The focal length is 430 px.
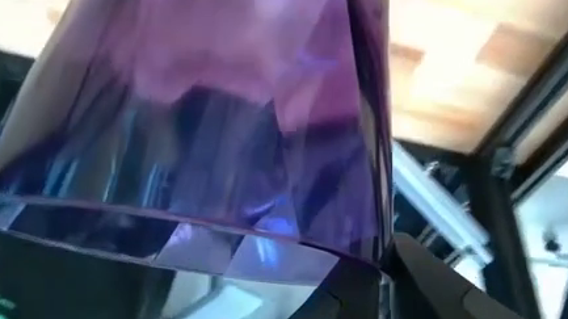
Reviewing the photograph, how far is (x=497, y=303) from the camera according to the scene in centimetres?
6.3

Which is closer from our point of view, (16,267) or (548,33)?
(548,33)

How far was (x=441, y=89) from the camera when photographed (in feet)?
1.101

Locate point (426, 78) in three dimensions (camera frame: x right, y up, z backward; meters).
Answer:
(0.115, 0.065, -0.330)

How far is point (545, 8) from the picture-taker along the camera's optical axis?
0.271m

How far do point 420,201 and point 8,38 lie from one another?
0.347 m

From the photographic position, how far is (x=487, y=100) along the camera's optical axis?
337mm

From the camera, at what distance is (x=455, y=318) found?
0.060 meters

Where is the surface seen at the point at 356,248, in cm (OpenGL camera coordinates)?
(1.5, -1.8, -8.4)

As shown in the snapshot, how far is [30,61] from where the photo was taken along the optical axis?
0.369 m

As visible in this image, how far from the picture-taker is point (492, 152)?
1.151 ft

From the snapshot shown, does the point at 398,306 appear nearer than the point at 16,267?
Yes

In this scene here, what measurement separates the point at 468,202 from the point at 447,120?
0.262 ft

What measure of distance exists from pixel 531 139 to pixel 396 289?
0.324 m

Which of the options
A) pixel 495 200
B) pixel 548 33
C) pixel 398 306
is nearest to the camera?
pixel 398 306

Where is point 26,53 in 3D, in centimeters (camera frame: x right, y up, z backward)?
(-19.7, 8.2, -36.5)

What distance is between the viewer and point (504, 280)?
0.301 metres

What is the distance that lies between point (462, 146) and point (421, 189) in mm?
69

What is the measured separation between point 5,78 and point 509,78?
399 mm

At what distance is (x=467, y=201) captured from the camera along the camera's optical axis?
376mm

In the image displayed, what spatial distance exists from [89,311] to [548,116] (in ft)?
2.311

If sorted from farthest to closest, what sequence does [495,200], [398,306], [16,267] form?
[16,267], [495,200], [398,306]

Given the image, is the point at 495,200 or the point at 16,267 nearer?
the point at 495,200
